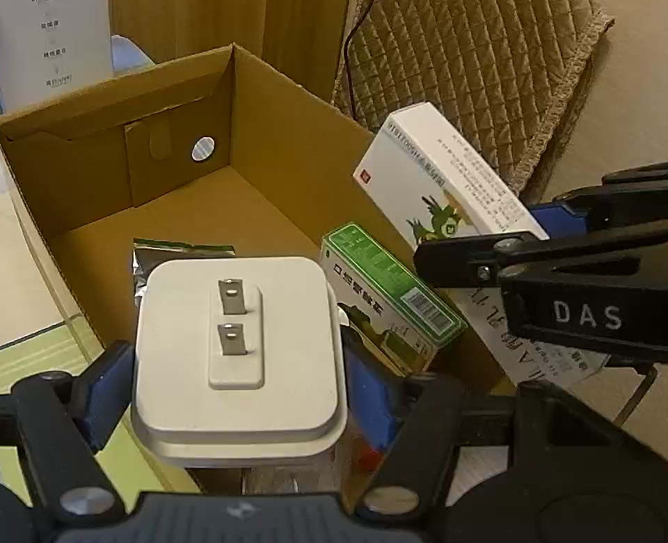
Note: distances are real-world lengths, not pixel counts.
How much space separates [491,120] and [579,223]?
1.896ft

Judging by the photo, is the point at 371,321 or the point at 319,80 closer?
the point at 371,321

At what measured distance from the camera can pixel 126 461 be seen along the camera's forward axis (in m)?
0.288

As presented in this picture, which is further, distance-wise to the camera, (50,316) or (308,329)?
(50,316)

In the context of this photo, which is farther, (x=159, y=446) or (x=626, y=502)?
(x=159, y=446)

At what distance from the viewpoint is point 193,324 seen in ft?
0.460

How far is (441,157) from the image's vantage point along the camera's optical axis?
192mm

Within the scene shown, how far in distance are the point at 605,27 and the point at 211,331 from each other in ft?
2.115

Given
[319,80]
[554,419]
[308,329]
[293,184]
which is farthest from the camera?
[319,80]

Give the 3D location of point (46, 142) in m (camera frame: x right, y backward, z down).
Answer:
(-0.204, -0.325, -0.092)

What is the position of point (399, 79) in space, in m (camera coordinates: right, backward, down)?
(0.116, -0.813, -0.311)

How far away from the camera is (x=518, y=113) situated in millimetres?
675

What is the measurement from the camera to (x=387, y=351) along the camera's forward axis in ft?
1.196

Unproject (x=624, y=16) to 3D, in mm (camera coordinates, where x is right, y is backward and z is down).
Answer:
(408, -558, -321)

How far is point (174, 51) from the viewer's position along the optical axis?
0.739m

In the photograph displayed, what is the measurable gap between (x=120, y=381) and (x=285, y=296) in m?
0.052

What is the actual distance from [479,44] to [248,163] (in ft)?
1.426

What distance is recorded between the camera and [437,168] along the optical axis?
0.190 m

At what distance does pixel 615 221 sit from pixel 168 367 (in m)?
0.168

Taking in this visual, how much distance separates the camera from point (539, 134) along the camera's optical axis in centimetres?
66.0

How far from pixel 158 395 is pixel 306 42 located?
91.4cm

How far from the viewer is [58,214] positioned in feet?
1.233

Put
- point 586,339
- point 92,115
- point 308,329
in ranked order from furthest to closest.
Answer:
1. point 92,115
2. point 308,329
3. point 586,339
